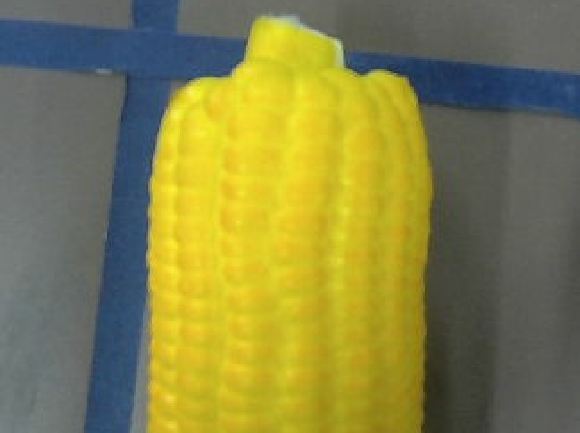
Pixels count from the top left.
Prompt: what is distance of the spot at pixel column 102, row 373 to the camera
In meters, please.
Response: approx. 0.177 meters

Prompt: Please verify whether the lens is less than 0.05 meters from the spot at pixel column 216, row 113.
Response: no

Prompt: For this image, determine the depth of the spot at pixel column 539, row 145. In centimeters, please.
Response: approx. 17.1 centimeters

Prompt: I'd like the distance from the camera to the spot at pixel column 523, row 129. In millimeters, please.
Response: approx. 171 millimeters

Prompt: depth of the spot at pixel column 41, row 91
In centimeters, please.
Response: approx. 17.6 centimeters

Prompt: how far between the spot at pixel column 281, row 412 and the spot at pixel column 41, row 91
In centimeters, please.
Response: approx. 9.0 centimeters

